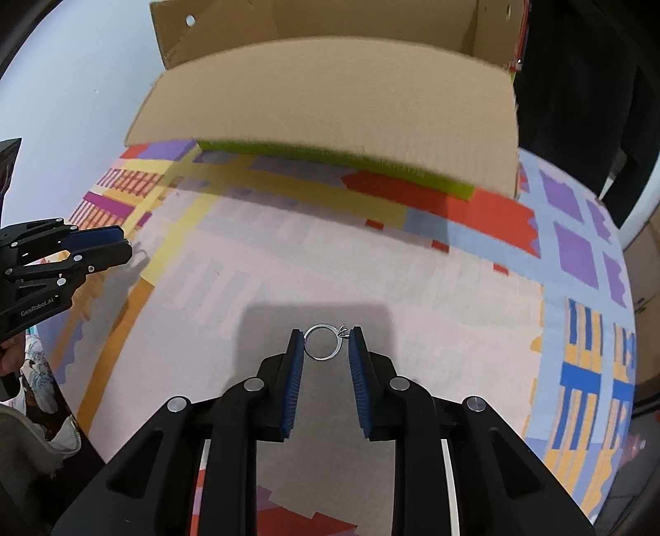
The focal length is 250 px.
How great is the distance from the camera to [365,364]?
0.09 meters

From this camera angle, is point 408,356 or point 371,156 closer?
point 371,156

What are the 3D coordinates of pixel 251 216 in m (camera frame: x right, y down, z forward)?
(-0.059, -0.048, 0.195)

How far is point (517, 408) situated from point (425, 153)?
0.514 ft

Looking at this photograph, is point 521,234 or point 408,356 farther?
point 521,234

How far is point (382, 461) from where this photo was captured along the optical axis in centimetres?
10.7

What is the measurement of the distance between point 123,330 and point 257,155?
211 millimetres

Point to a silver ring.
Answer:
(322, 342)

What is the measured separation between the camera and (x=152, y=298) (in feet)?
0.54

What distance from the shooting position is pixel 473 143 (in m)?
0.09

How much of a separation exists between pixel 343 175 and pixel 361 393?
18.2 cm

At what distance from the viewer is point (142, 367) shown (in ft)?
0.46

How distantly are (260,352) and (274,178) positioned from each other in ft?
0.50

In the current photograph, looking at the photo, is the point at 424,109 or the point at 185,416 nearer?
the point at 185,416

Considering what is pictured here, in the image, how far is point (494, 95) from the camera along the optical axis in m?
0.09

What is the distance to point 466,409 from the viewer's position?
0.06 m

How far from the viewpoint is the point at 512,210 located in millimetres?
180

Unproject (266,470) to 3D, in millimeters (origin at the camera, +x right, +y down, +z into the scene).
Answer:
(-33, 107, 108)
